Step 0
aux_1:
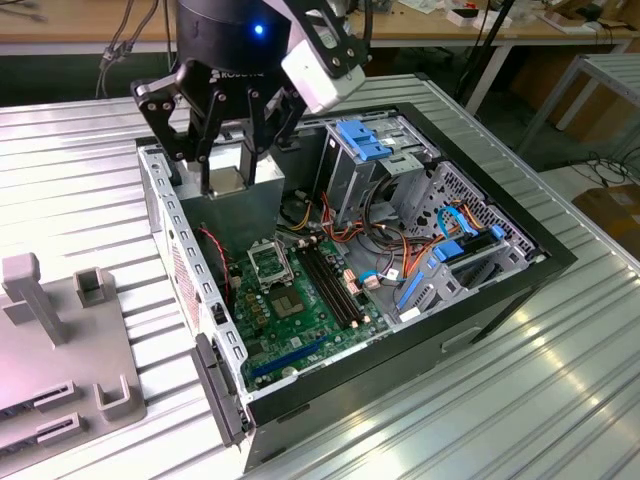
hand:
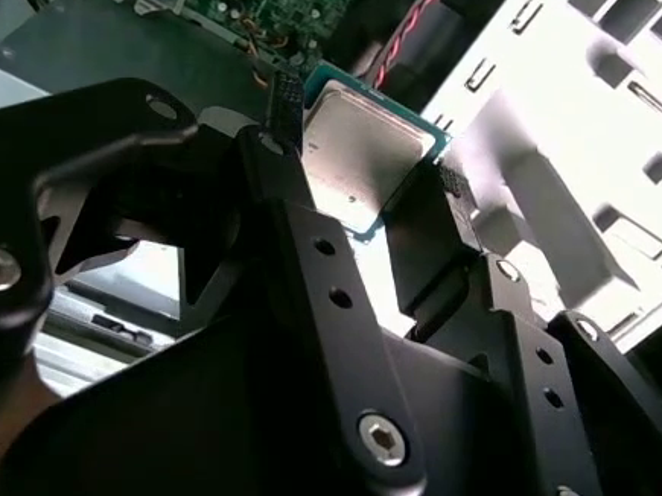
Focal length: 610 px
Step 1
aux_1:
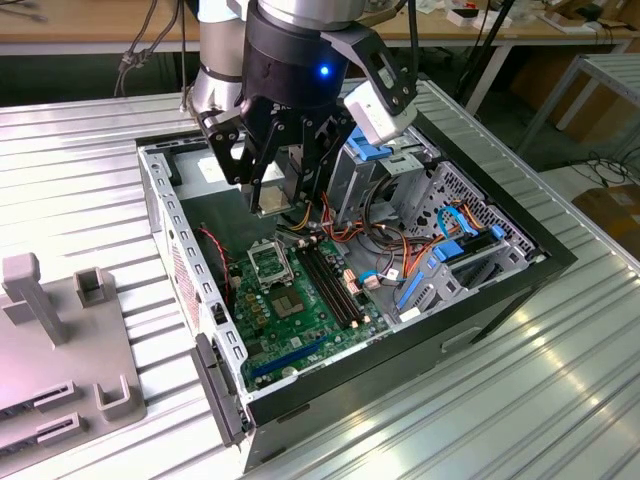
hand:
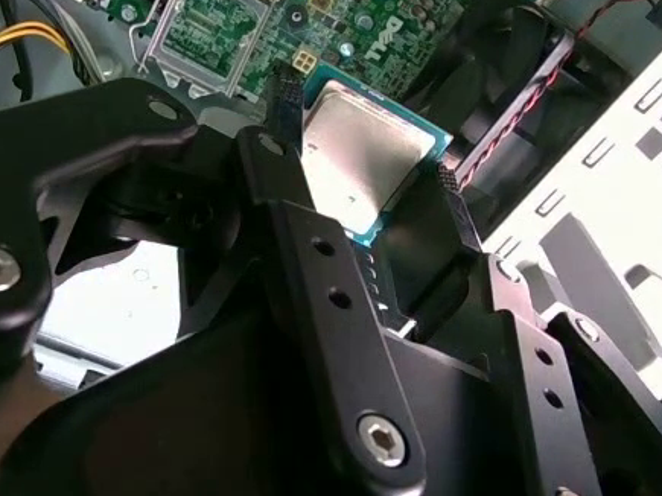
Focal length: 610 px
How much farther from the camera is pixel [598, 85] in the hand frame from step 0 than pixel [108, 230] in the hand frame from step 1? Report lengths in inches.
10.9 inches
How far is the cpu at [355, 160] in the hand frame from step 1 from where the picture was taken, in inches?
6.1 inches
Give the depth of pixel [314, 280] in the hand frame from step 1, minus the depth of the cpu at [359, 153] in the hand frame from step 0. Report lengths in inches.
-2.7 inches
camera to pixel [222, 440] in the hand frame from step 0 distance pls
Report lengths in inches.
2.6 inches
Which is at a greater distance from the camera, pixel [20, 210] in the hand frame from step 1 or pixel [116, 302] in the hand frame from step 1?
pixel [116, 302] in the hand frame from step 1
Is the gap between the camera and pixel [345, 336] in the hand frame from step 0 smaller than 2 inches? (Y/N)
N
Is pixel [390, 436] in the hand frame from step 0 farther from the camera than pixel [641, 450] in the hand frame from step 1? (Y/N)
N
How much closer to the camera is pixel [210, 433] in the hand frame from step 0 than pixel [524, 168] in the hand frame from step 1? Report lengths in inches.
5.7 inches
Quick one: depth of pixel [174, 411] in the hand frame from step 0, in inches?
2.6 inches
